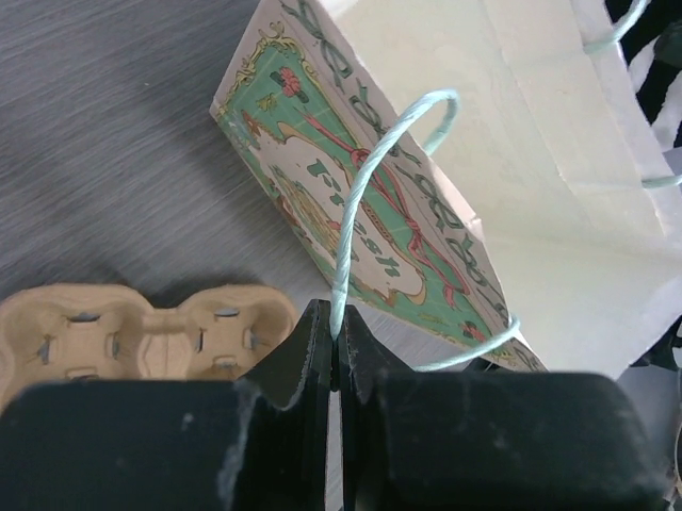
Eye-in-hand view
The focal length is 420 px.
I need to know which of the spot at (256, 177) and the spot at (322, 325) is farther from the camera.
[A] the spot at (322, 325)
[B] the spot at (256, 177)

[B] the spot at (256, 177)

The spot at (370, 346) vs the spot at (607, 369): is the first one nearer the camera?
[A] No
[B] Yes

[B] Yes

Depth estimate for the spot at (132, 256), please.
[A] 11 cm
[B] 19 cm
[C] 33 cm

[C] 33 cm

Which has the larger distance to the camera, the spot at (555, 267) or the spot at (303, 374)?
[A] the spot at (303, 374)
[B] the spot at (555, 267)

[B] the spot at (555, 267)

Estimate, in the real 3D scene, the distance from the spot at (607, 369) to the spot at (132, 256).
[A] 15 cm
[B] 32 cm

[B] 32 cm

